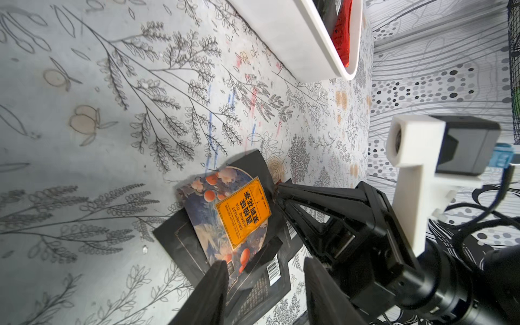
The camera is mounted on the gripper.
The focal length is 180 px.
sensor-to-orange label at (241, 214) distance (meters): 0.15
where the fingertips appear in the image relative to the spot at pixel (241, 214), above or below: below
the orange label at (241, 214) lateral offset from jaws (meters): left: 0.02
